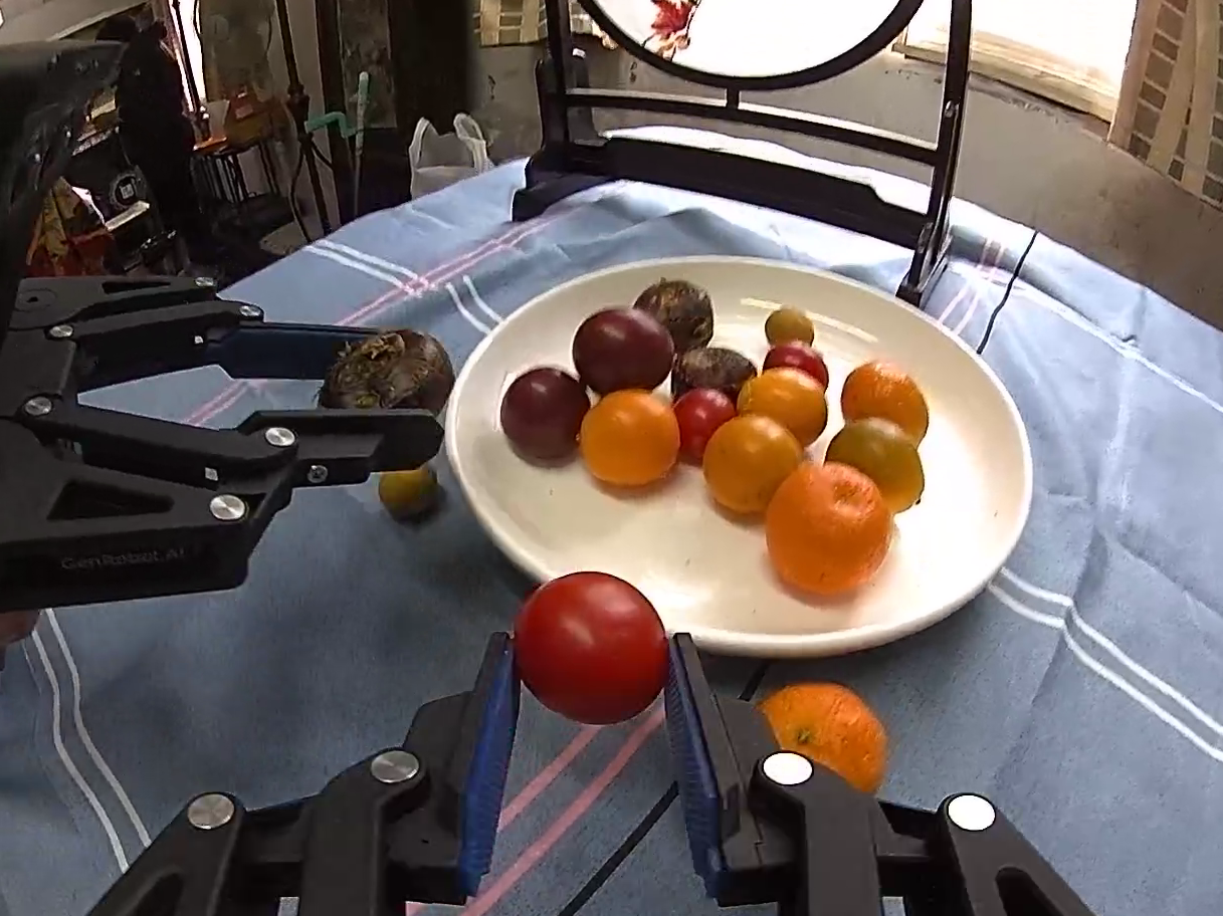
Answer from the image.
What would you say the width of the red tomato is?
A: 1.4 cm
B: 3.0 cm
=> B
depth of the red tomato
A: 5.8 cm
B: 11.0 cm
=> B
